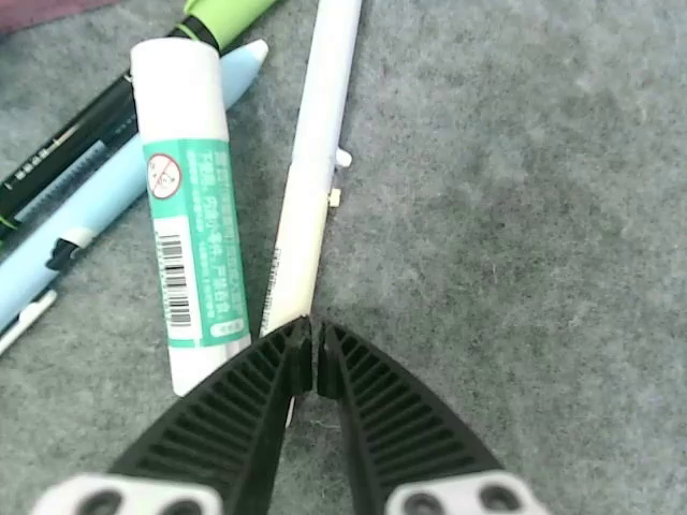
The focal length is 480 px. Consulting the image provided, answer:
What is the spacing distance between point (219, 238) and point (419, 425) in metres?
0.060

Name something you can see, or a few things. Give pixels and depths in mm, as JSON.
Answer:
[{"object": "white pen", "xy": [310, 182], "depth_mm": 129}, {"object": "glue stick", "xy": [194, 215], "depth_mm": 109}]

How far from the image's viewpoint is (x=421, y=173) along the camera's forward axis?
5.56 inches

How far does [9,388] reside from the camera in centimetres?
12.2

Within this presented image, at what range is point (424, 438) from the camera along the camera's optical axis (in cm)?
8.9

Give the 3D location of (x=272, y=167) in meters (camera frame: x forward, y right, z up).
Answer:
(0.136, -0.023, 0.025)

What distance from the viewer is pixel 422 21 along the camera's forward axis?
0.479 feet

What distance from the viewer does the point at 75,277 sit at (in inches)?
4.98

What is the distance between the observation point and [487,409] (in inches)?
5.43

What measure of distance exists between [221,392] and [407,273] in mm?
62

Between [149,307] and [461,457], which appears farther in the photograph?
[149,307]

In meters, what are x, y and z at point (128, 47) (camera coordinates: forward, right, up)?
(0.134, -0.062, 0.058)

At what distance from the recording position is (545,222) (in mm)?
145

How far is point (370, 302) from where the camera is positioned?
136 mm

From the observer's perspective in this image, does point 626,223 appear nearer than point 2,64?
No

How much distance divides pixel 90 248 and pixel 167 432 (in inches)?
2.51

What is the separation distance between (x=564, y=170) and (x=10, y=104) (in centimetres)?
15.7
